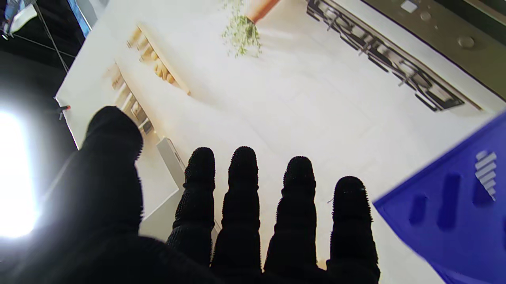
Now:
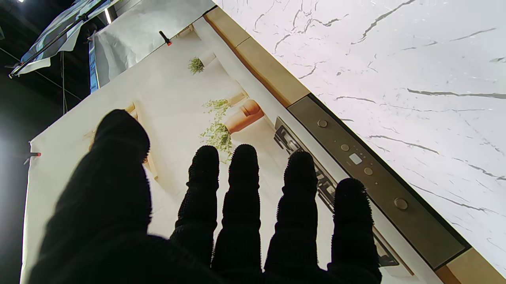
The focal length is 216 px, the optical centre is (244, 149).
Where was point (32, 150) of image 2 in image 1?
[61, 104]
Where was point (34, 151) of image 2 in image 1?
[63, 104]
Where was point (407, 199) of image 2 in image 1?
[474, 36]
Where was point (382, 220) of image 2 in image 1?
[442, 65]
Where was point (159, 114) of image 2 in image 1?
[170, 28]
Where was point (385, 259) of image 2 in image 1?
[448, 101]
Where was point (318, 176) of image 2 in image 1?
[366, 40]
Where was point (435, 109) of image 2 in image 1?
out of view
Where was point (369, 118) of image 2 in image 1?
out of view
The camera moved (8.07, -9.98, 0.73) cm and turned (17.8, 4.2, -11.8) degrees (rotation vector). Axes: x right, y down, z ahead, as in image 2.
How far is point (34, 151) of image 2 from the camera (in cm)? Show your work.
Same point in image 1: (63, 104)
Lens distortion: small
Corrected for the turn = (63, 104) rotated by (-17.8, -4.2, 11.8) degrees = (50, 132)
Shift in y = 132 - 151 = -19 px
Pixels from centre = 132 - 149 = -17 px
Depth = (focal length · move down - pixels from centre · move ahead) / shift = (216 · (-9.98) - (-17) · 0.73) / (-19) = (-2155.68 - (-12.41)) / (-19) = -2143.27 / (-19) = 112.8 cm
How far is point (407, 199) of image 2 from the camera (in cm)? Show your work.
Same point in image 1: (474, 36)
Lens distortion: too large to triangulate
Depth by eye ≈ 46.2 cm
